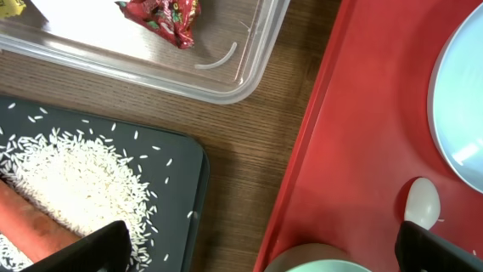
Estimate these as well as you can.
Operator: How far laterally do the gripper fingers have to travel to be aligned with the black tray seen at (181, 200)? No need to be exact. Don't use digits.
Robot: Left seventy-one millimetres.
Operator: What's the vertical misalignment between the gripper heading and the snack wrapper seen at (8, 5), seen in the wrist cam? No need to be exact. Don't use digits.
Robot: Up seventy-one millimetres.
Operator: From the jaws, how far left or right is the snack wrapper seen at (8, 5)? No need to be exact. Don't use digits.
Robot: Left one hundred seventy-nine millimetres.
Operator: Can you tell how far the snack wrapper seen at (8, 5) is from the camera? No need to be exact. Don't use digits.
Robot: One hundred ninety-two millimetres.
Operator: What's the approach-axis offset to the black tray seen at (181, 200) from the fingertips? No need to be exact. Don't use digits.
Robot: One hundred seventeen millimetres.
